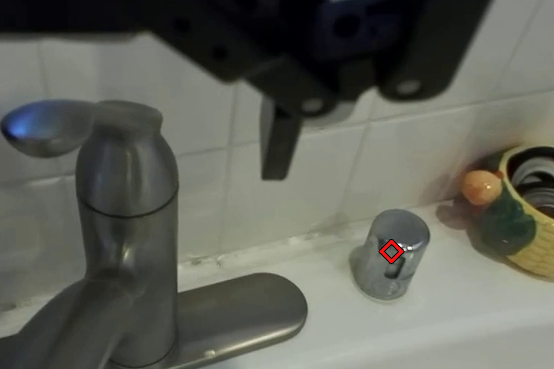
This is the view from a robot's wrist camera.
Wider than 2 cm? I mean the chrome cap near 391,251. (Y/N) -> Y
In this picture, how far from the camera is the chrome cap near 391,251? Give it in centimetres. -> 38.2 cm
